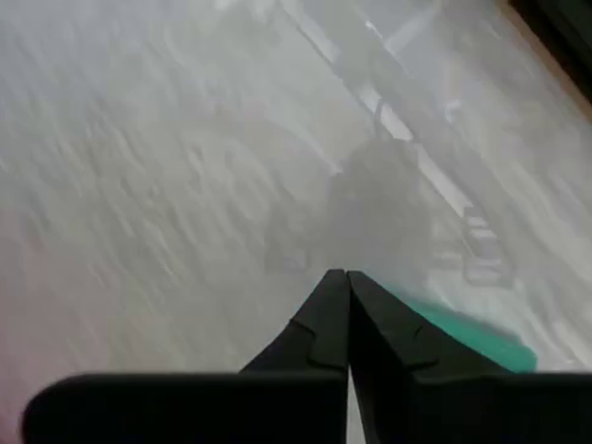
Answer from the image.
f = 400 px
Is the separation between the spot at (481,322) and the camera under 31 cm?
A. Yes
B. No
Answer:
A. Yes
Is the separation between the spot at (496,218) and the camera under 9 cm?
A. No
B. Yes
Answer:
A. No
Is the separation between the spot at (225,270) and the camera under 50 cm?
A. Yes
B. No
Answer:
A. Yes
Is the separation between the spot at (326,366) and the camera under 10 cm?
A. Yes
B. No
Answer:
A. Yes
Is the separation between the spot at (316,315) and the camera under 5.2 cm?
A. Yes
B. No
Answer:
B. No
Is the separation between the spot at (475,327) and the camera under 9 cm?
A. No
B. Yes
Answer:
A. No
